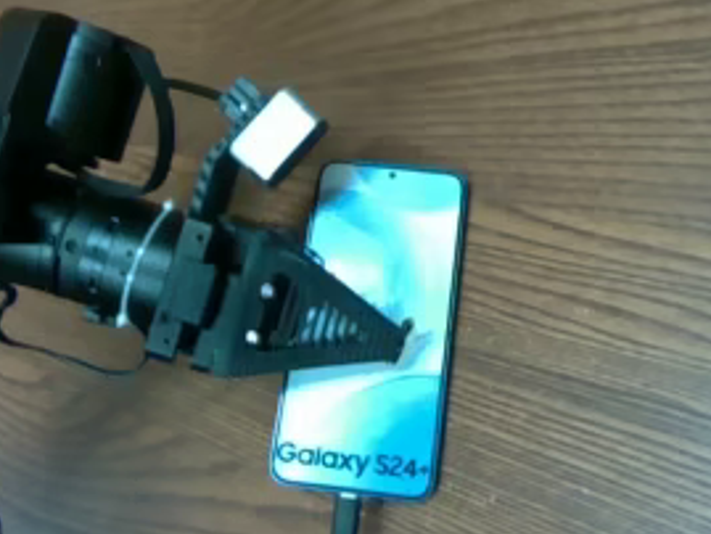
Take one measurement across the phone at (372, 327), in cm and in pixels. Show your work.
Real size ≈ 16.1 cm
Edge pixels: (350, 493), (394, 166)
Size in pixels = √((394 - 350)² + (493 - 166)²) = 330 px
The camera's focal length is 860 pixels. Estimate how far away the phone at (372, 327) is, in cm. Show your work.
Distance = focal length × real size / size in pixels = 860 × 16.1 / 330 = 42.0 cm
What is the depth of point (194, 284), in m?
0.364
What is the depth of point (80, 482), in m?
0.508
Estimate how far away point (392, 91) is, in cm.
48.7
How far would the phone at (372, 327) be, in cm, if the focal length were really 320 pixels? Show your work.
Distance = focal length × real size / size in pixels = 320 × 16.1 / 330 = 15.6 cm
